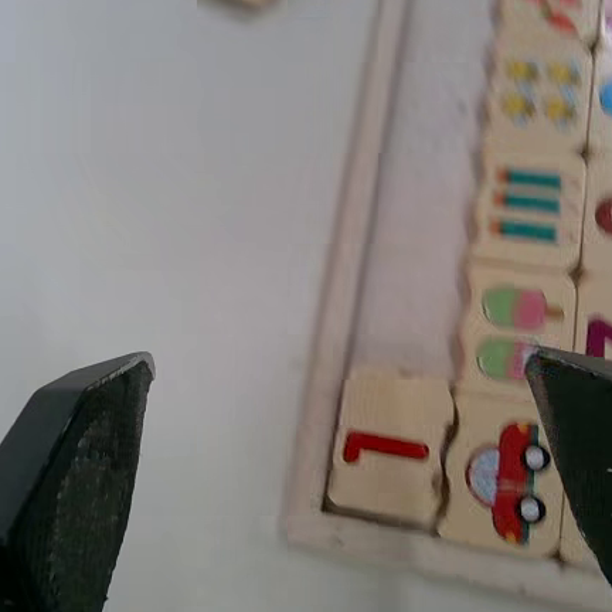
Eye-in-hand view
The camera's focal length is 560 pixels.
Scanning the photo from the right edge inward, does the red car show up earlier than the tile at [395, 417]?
yes

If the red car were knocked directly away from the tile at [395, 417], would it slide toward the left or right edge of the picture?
right

